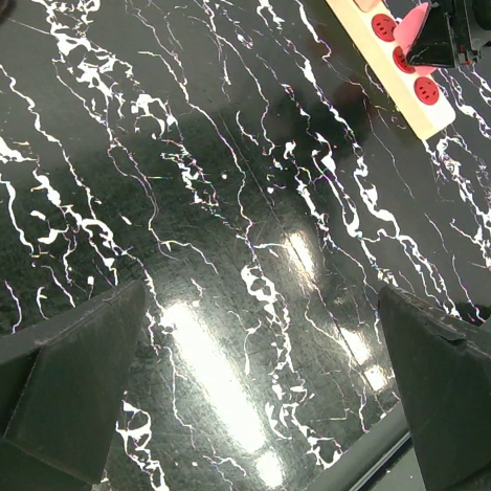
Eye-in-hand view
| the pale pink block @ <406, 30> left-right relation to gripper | right |
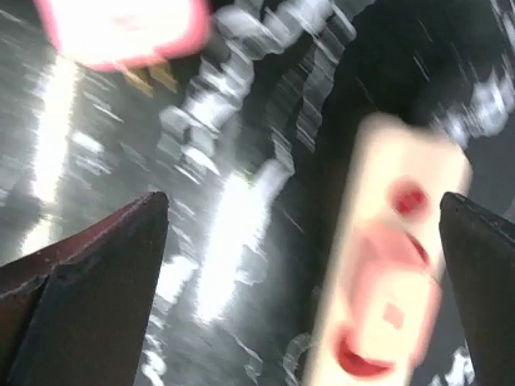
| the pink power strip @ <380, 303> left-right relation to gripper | right |
